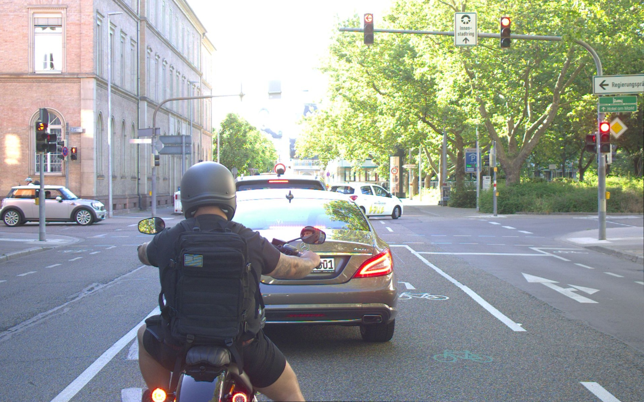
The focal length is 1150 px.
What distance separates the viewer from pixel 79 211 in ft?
131

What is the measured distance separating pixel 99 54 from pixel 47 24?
259 centimetres

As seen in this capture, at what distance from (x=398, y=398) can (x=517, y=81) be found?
46973 millimetres

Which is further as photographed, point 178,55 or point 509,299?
point 178,55

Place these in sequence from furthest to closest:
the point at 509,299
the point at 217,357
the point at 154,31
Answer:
the point at 154,31 → the point at 509,299 → the point at 217,357

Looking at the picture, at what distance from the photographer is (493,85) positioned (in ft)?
192

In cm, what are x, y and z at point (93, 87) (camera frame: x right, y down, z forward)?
(-953, -456, 4827)

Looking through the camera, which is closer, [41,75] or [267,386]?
[267,386]

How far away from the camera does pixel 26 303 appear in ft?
49.0

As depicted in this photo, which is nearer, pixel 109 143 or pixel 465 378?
pixel 465 378

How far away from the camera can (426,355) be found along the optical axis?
10.2 meters

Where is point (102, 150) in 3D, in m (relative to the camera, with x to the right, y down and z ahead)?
(-9.15, -1.95, 48.30)

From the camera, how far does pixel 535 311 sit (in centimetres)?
1378

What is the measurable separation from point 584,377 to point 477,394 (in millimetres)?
1225

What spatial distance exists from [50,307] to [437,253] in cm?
1187

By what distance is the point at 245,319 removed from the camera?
16.1ft

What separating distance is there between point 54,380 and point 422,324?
454 cm

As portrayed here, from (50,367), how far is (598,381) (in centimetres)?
444

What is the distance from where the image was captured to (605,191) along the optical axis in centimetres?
5225

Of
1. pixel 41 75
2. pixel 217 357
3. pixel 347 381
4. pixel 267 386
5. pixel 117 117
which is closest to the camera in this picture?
pixel 217 357

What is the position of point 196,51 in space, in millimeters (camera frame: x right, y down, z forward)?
(-8589, -10062, 79860)

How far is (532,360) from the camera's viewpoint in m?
9.93

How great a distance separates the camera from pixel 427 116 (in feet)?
240
